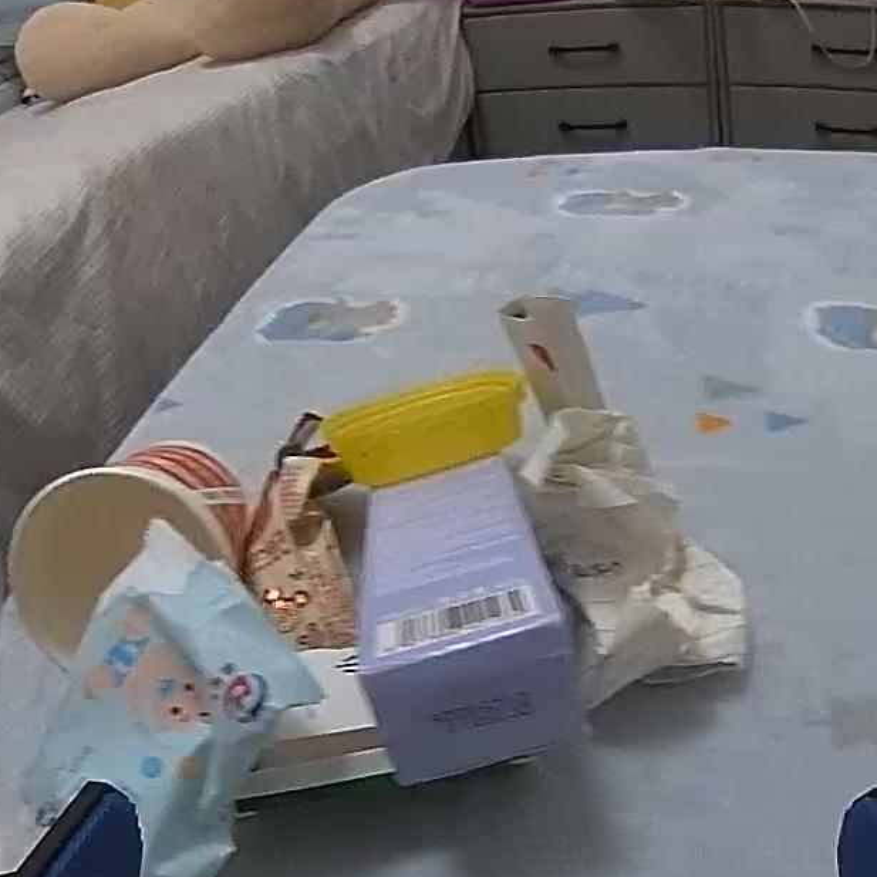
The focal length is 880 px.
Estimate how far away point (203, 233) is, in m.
0.828
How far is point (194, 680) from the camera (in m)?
0.202
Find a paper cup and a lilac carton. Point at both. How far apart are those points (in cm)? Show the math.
Paper cup: pixel (76, 536), depth ≈ 23.5 cm
Lilac carton: pixel (462, 631), depth ≈ 17.9 cm
Difference across the image ≈ 11.7 cm
Depth difference = 23.5 - 17.9 = 5.6 cm
Distance = √(difference across the image² + depth difference²) = √(11.7² + 5.6²) = 13.0 cm
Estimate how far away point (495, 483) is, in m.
0.254
